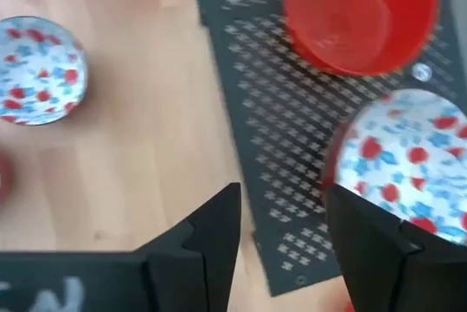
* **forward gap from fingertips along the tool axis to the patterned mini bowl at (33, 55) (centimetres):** 26.7
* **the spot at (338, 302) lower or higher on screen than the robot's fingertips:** lower
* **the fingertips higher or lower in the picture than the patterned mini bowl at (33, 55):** lower
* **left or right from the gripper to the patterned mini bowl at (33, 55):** left
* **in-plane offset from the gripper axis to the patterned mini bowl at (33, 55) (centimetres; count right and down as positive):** (-28.5, -5.1)
